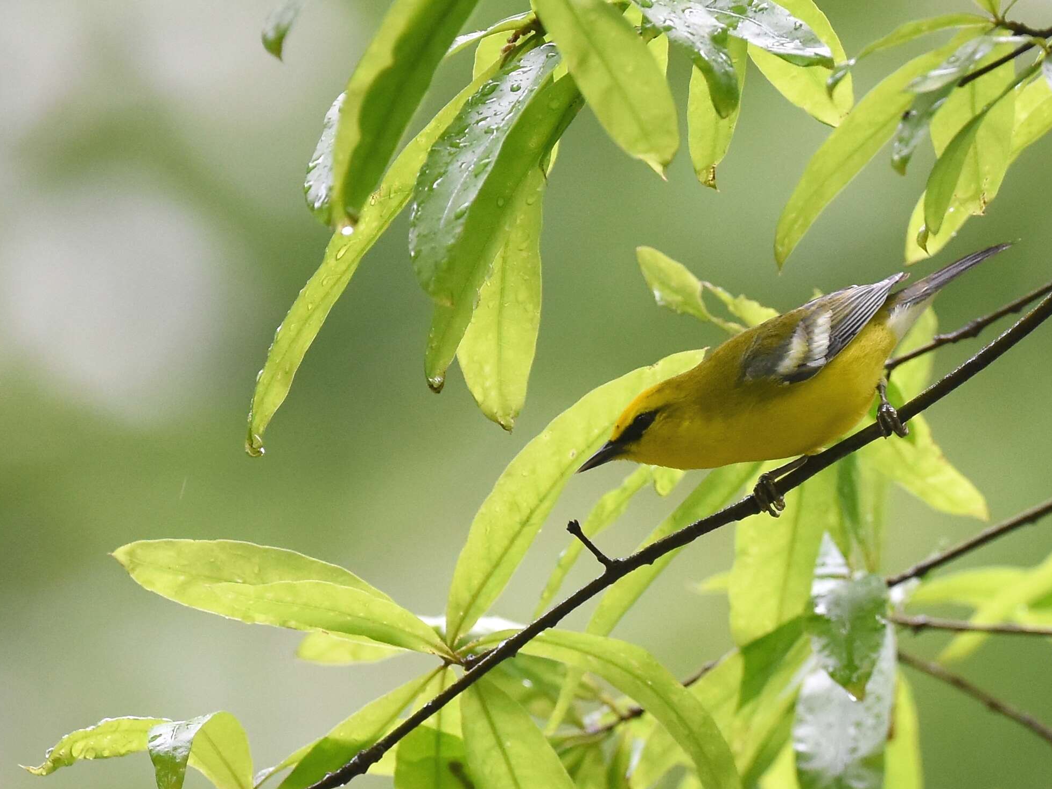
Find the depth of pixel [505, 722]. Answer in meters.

0.332 meters.

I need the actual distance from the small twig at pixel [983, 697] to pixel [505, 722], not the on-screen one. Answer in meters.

0.157 meters.

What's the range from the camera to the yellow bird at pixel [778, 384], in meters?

0.414 meters.

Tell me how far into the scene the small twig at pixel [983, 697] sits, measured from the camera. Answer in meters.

0.432 meters.

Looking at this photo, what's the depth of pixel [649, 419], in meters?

0.409 meters.

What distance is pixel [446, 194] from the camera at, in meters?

0.283 meters.

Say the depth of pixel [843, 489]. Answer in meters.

0.399 meters.

